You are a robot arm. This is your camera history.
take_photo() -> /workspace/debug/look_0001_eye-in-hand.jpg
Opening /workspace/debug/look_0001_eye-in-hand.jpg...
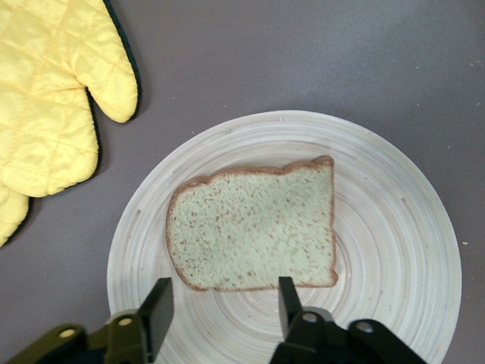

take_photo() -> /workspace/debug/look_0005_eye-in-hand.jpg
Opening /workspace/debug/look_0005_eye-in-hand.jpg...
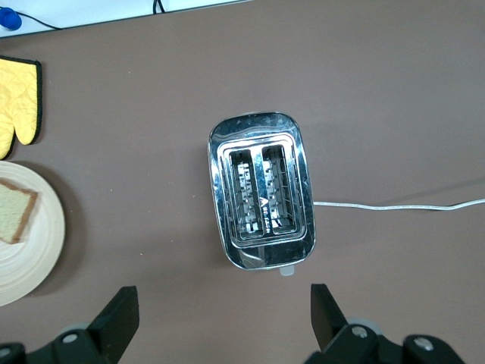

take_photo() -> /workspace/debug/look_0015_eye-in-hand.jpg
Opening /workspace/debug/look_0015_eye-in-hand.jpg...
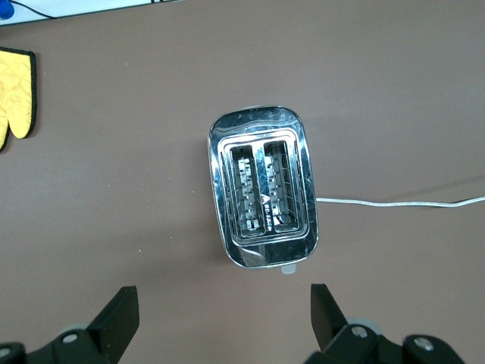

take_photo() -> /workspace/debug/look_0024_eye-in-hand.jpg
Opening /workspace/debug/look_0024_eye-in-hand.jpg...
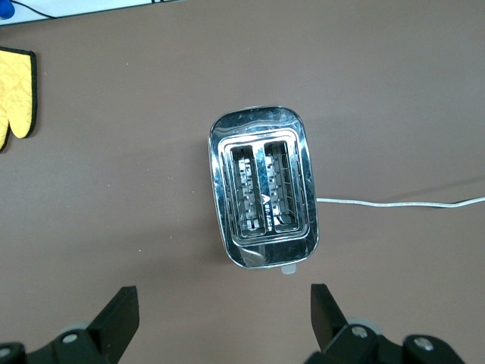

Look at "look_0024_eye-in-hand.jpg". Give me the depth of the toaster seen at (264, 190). The depth is 44.9 cm.
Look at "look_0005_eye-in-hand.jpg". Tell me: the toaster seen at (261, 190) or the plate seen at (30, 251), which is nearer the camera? The toaster is closest.
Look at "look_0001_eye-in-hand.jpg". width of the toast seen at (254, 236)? My estimate is 14.6 cm.
